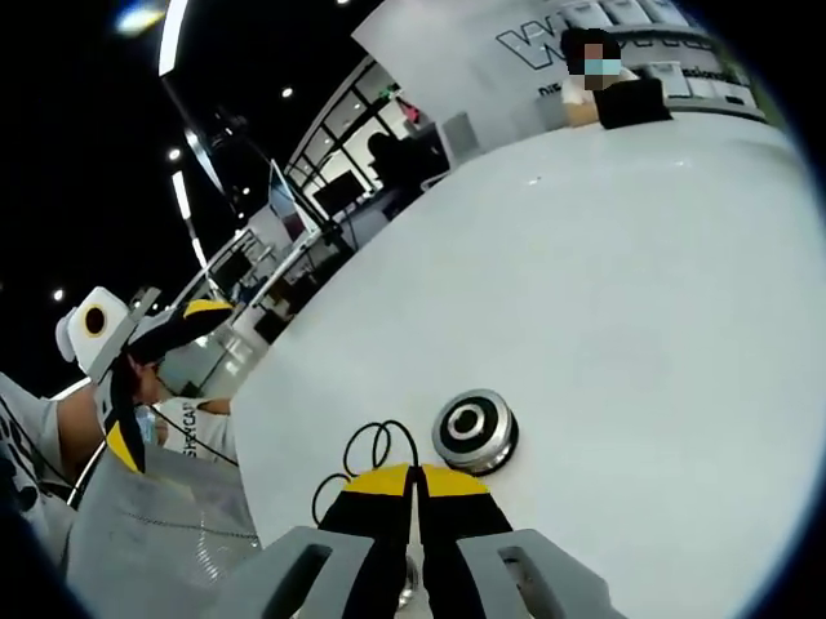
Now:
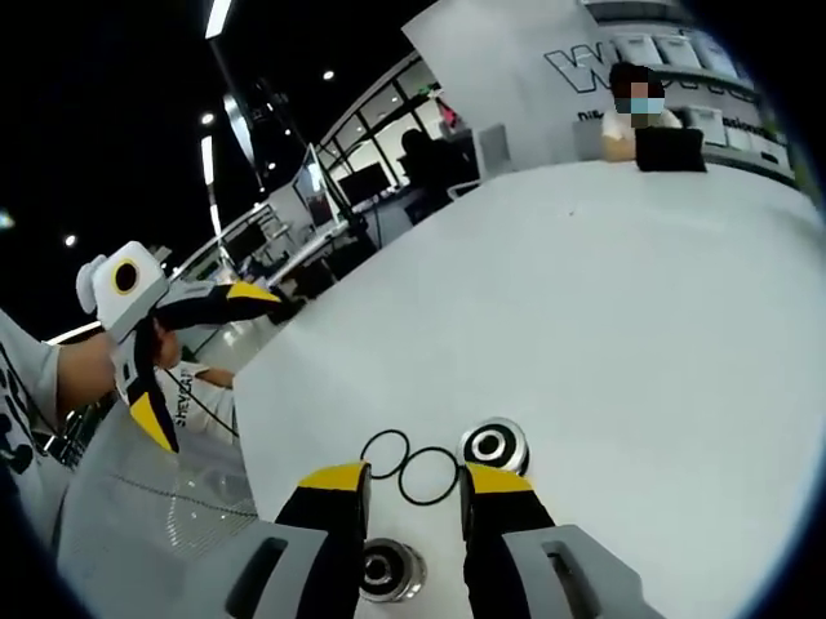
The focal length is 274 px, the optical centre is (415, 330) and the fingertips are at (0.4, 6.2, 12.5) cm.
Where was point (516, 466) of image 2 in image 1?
[500, 443]
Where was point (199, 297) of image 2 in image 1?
[161, 324]
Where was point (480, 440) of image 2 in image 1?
[456, 417]
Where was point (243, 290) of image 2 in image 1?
[198, 306]
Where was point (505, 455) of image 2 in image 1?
[486, 431]
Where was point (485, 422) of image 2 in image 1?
[462, 396]
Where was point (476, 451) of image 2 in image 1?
[453, 431]
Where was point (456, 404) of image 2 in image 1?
[439, 385]
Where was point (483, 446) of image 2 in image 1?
[459, 424]
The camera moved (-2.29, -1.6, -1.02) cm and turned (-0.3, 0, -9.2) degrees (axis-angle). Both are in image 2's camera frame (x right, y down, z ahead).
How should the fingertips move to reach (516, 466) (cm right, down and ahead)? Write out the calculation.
In image 1: (500, 443)
Lens distortion: too large to triangulate
Estimated depth ≈ 12.8 cm
Right of the camera ≈ 5.5 cm
Down from the camera ≈ 7.4 cm
From the fingertips = (right, down, depth) - fingertips = (5.5, 7.4, 12.8) - (0.4, 6.2, 12.5) = (5.1, 1.2, 0.3) cm
Between the fingers? no
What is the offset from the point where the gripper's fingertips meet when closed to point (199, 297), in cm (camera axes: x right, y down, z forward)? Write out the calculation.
In image 1: (161, 324)
Lens distortion: too large to triangulate
Estimated depth ≈ 17.8 cm
Right of the camera ≈ -18.3 cm
Down from the camera ≈ -2.8 cm
From the fingertips = (right, down, depth) - fingertips = (-18.3, -2.8, 17.8) - (0.4, 6.2, 12.5) = (-18.7, -9.0, 5.3) cm
Between the fingers? no
